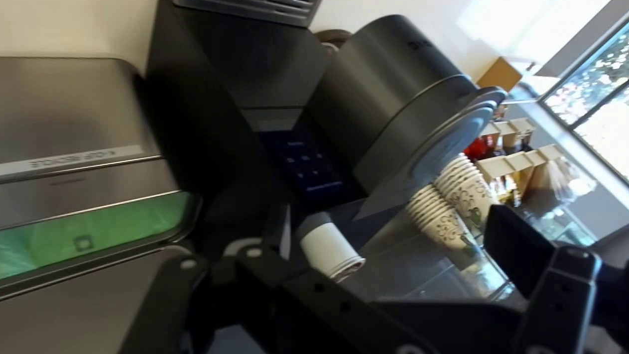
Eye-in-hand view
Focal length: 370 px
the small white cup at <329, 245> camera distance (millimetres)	322
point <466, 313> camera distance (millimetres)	90
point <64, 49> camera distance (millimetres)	417
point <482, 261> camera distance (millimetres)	925
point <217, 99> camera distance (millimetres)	365
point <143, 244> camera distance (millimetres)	441
